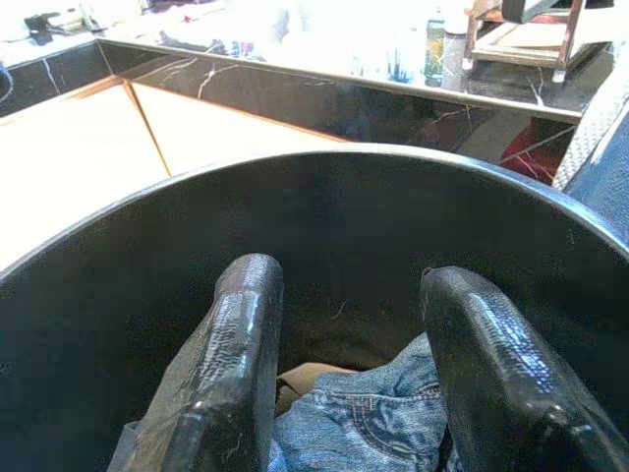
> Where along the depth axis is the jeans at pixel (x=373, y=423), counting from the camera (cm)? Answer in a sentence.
The distance between the lens and the jeans at pixel (x=373, y=423) is 23.5 centimetres.
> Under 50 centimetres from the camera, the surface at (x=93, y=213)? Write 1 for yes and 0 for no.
1
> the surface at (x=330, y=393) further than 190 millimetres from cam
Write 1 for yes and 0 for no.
1
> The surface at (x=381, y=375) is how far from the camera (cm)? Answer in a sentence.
The z-distance from the camera to the surface at (x=381, y=375) is 24.9 centimetres.
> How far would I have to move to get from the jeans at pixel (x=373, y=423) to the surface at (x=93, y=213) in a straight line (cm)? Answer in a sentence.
A string stretched from the jeans at pixel (x=373, y=423) to the surface at (x=93, y=213) would measure 19.5 centimetres.
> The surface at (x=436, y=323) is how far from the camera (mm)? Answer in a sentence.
The estimated depth of the surface at (x=436, y=323) from the camera is 90 millimetres.
